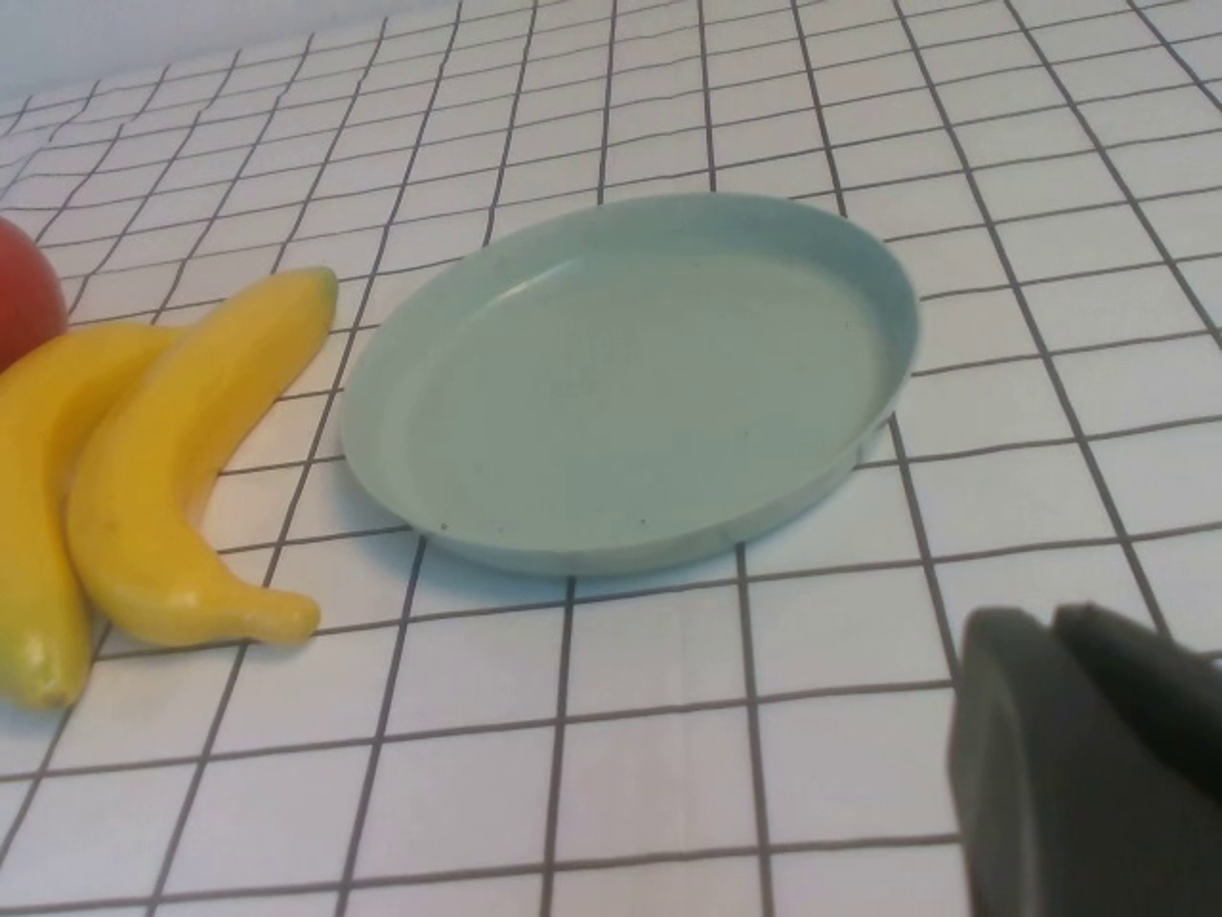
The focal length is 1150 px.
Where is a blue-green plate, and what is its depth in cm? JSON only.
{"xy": [631, 383], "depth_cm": 40.7}
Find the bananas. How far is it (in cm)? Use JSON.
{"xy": [163, 461], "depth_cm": 37.6}
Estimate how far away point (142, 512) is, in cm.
35.5
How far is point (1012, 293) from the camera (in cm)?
40.6
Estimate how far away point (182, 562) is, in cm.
34.4
